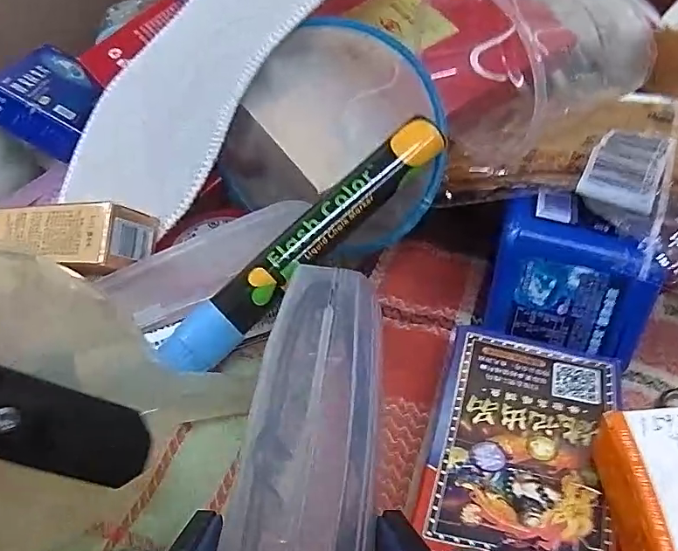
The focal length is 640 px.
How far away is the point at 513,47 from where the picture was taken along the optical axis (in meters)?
0.255

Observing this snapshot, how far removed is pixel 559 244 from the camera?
203mm

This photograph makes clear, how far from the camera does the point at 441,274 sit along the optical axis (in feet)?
0.884

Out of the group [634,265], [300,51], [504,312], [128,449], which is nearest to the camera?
[128,449]

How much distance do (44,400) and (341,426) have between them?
64 mm

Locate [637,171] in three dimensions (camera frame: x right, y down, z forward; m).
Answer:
(0.099, -0.037, 0.201)

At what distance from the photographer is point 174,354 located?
0.209m

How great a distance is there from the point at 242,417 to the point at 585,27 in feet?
0.584

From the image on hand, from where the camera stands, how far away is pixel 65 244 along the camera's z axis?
23.5 centimetres

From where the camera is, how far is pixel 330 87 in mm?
246

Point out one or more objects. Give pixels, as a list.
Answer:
- clear case (311, 468)

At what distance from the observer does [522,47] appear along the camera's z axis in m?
0.254

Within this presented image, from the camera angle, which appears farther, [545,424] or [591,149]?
[591,149]

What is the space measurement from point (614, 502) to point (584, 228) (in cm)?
9.2

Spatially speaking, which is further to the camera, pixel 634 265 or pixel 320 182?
pixel 320 182

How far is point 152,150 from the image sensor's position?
25.9 centimetres

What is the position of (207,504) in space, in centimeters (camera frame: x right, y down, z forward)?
(-3.8, 6.7, 18.1)

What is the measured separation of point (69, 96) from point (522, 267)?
9.30 inches
